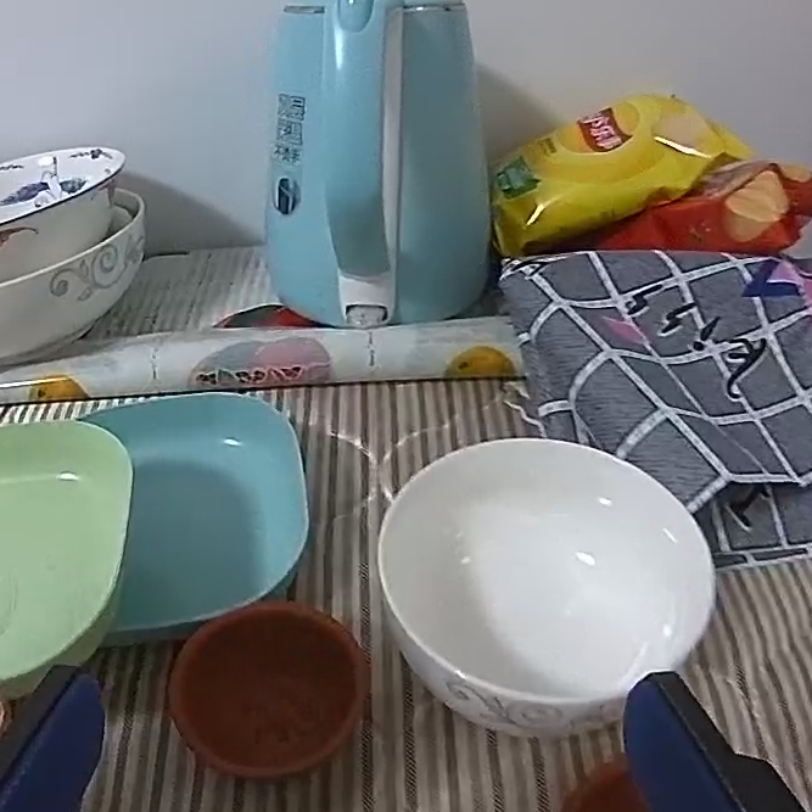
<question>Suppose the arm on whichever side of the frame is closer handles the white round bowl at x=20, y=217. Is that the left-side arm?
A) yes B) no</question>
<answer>A</answer>
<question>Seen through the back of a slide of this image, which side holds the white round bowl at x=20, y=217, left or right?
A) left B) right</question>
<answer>B</answer>
